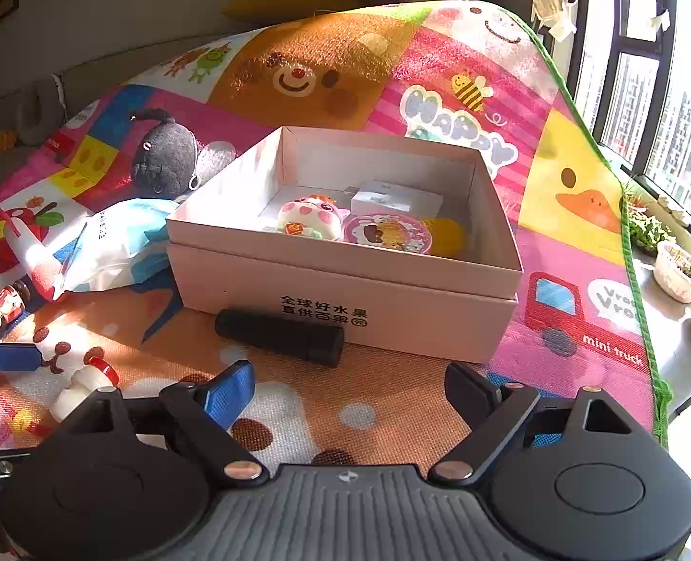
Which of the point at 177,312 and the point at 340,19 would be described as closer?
the point at 177,312

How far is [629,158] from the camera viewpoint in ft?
6.39

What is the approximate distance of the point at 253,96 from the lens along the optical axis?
37.2 cm

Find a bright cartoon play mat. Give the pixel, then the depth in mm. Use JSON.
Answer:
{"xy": [324, 73], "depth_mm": 360}

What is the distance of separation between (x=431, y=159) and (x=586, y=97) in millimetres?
3399

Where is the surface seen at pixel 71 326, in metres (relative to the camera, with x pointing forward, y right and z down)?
(0.204, -0.201, 0.034)

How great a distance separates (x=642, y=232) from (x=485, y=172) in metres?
1.87

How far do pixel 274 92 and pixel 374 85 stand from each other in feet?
0.38

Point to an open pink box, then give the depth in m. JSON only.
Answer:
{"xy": [343, 289], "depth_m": 0.184}

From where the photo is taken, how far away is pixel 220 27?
0.88 m

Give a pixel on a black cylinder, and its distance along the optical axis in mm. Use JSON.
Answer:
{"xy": [280, 330], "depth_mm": 197}

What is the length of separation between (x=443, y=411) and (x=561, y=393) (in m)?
0.08

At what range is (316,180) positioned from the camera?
355mm

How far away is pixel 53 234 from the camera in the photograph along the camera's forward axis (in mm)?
295

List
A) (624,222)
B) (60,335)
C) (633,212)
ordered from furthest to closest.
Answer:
(633,212) > (624,222) > (60,335)

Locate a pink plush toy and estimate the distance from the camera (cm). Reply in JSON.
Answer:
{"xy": [312, 217], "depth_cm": 25.7}

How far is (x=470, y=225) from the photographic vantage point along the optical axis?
0.31m

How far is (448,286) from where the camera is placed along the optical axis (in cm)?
17.2

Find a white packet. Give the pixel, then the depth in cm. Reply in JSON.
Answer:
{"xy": [396, 198], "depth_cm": 31.9}

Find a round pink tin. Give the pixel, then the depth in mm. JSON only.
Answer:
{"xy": [387, 232], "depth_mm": 224}

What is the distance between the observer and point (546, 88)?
360mm

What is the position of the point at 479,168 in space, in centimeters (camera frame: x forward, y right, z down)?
(29.6, 12.1, -10.1)

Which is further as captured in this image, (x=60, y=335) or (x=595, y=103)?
(x=595, y=103)
